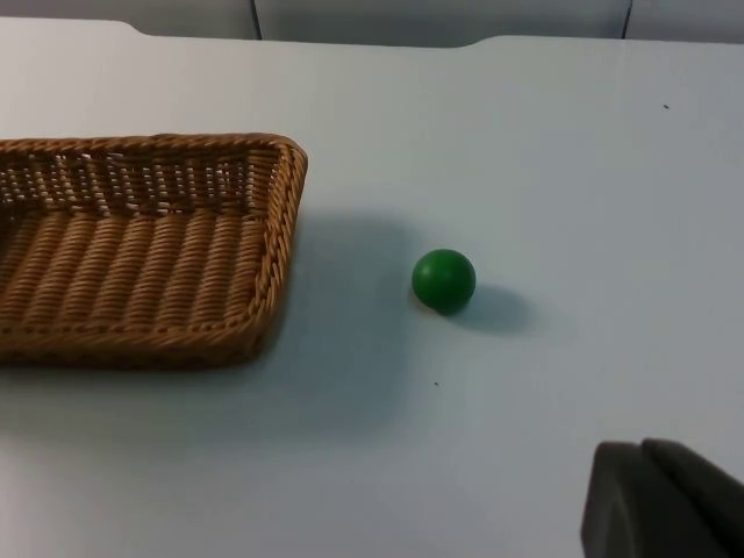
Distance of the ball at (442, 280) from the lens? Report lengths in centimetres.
47.8 centimetres
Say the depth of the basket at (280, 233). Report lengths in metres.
0.496 metres
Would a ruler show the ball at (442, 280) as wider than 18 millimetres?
Yes
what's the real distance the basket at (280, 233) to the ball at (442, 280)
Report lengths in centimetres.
11.8 centimetres
